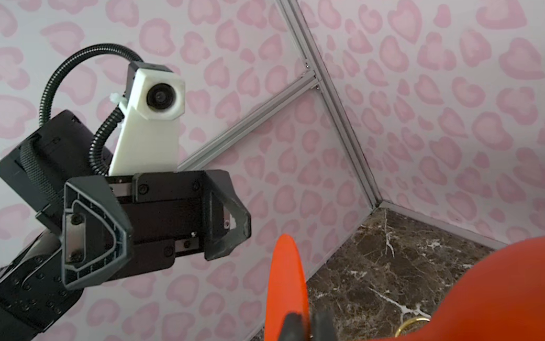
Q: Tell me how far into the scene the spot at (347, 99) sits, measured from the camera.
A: The spot at (347, 99) sits about 34.1 inches away.
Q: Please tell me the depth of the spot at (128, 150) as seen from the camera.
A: Roughly 10.8 inches from the viewpoint.
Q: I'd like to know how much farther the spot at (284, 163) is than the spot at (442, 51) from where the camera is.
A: 13.2 inches behind.
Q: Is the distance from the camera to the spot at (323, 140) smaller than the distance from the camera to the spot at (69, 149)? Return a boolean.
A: false
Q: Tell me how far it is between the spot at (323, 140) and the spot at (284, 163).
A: It comes to 5.0 inches.
